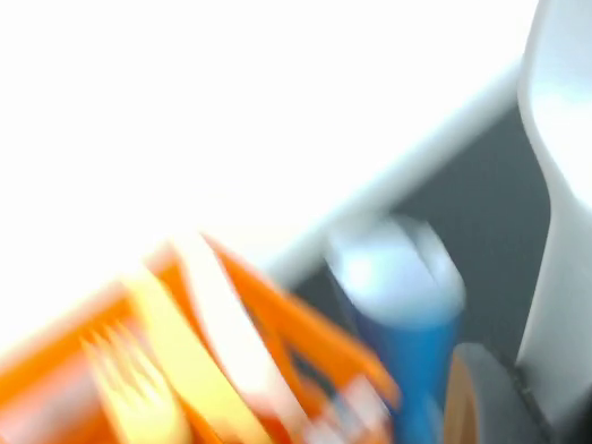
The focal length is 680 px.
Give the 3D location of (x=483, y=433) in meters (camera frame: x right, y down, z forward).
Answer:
(0.023, 0.026, 0.085)

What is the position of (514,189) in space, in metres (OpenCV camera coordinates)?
(0.222, -0.033, 0.710)

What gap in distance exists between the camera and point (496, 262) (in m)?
0.638

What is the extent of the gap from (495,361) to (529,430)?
0.020 meters

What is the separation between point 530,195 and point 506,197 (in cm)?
2.3

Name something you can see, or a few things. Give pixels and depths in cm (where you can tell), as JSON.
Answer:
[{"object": "yellow fork", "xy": [139, 404]}, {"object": "yellow knife", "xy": [185, 359]}, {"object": "pale grey fork", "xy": [586, 148], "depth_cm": 10.8}]

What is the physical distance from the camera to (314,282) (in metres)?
0.653

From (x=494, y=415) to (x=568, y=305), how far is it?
0.027 metres

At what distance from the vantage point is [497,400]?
0.092 m

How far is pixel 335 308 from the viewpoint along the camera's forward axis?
626mm

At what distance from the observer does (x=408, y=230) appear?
0.674 meters

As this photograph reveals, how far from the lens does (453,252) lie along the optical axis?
0.654 meters

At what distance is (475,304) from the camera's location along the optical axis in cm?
60.4

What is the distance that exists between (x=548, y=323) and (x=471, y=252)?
557 mm

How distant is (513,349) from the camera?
0.562 metres
